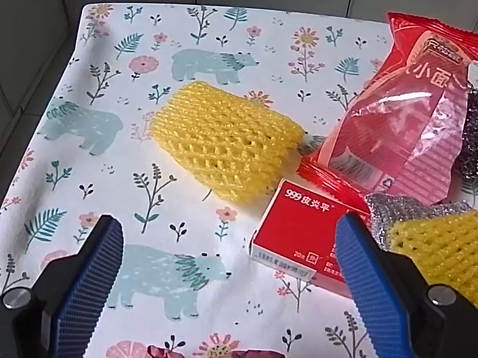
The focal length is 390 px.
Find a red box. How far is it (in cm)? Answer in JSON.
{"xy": [292, 240], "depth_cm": 17.8}
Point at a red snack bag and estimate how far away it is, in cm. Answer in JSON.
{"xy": [395, 140], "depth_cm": 22.8}
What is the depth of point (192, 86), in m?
0.242
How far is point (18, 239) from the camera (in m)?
0.186
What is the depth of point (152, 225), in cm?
20.5
